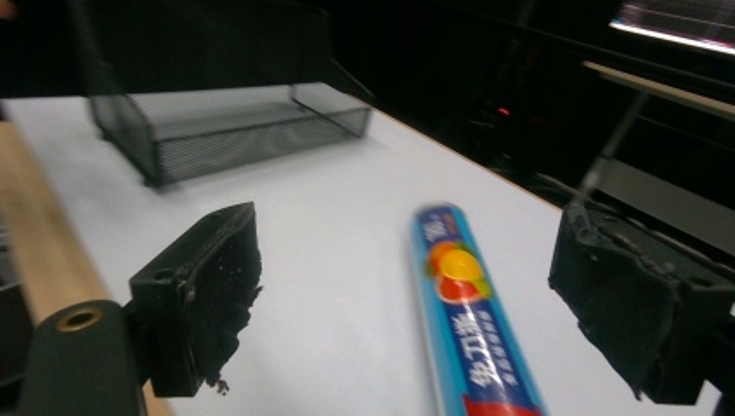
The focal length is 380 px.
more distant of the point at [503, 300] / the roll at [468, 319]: The point at [503, 300].
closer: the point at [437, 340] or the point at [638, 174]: The point at [437, 340].
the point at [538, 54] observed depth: 1.634 m.
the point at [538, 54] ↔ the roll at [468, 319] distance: 1.717 m.
